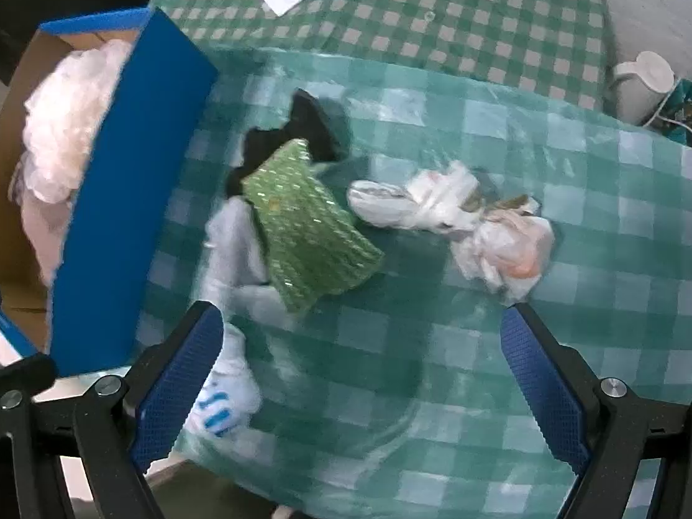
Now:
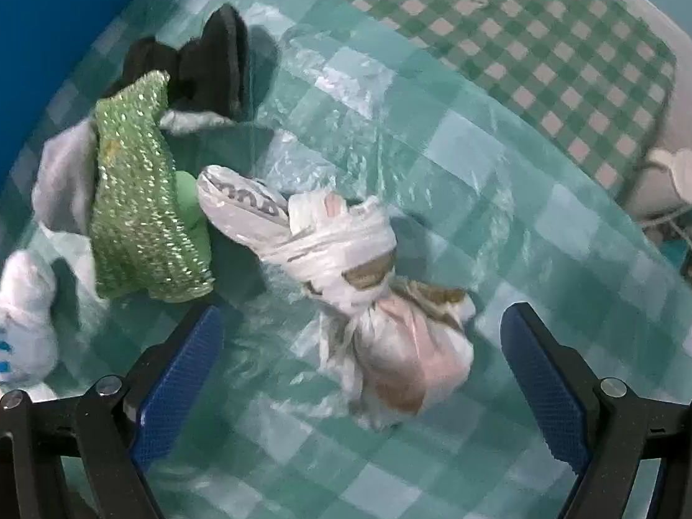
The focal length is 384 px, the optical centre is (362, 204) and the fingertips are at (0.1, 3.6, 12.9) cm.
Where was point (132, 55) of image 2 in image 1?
[251, 142]
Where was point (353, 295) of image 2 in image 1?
[470, 217]
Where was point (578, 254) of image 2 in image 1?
[580, 148]
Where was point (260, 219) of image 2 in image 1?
[398, 200]
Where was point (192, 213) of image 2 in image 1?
[351, 219]
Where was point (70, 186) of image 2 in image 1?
[244, 245]
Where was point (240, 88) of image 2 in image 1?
[334, 139]
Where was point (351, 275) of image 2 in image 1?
[464, 205]
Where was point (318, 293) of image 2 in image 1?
[450, 226]
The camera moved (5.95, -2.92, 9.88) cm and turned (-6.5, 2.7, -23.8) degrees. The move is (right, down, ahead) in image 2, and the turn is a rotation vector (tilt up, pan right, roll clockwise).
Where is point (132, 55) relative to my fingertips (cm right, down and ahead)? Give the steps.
Match in image 1: (251, 142)
Lens distortion: too large to triangulate
Depth by eye ≈ 16.9 cm
Right of the camera ≈ -12.4 cm
Down from the camera ≈ -8.0 cm
Offset = (right, down, depth) - fingertips = (-12.4, -8.0, 16.9) - (0.1, 3.6, 12.9) = (-12.5, -11.6, 4.0) cm
If I closed now, would that point be between the fingertips? no
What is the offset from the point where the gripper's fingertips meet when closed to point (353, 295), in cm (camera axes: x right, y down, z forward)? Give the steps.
Match in image 1: (470, 217)
Lens distortion: small
Without the rotation = (470, 217) rotated by (6.5, -2.7, 23.8) degrees = (446, 213)
Shift in x = 446 - 353 = 93 px
Pixels from centre = 446 - 362 = 84 px
Depth = (focal length * move right - pixels from centre * move ahead) / shift = (384 * 5.95 - 84 * 9.88) / 93 = (2284.8 - 829.92) / 93 = 1454.88 / 93 = 15.6 cm
Right of the camera = (x - centre x) * depth / focal length = (353 - 362) * 15.6 / 384 = -0.4 cm
Down from the camera = (y - centre y) * depth / focal length = (295 - 204) * 15.6 / 384 = 3.7 cm
Offset = (right, down, depth) - fingertips = (-0.4, 3.7, 15.6) - (0.1, 3.6, 12.9) = (-0.5, 0.1, 2.7) cm
If I closed now, would that point be between the fingertips? no
